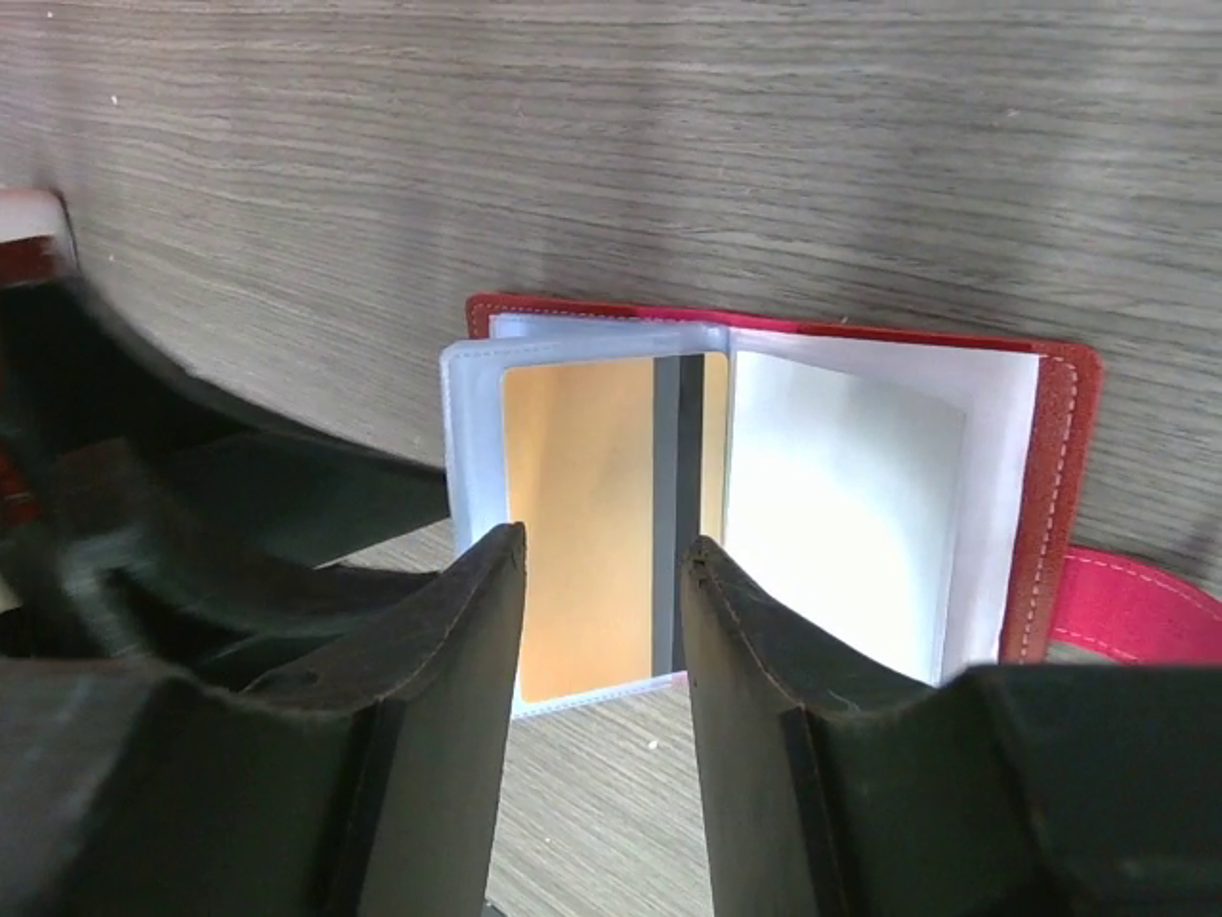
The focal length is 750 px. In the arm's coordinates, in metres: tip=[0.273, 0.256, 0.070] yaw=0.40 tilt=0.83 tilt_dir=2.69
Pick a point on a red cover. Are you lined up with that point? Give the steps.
Red cover: pixel (1100, 616)
Where the gripper would land if it went straight down: (698, 495)
Error right in the image ~ 0.084 m
Error up in the image ~ -0.012 m
Image right, in the arm's axes = (cos(yaw), sin(yaw)) = (cos(0.40), sin(0.40)) = (0.921, 0.389)
Image up, in the arm's axes = (-sin(yaw), cos(yaw)) = (-0.389, 0.921)
Move = error right * image right + error up * image up = 0.084 * (0.921, 0.389) + (-0.012) * (-0.389, 0.921) = (0.082, 0.022) m
New position = tip + move = (0.273, 0.256) + (0.082, 0.022) = (0.355, 0.278) m
Length of the move = sqrt(0.082**2 + 0.022**2) = 0.085 m
Lined up (within 0.02 m)? 0.085 >= 0.02, so no
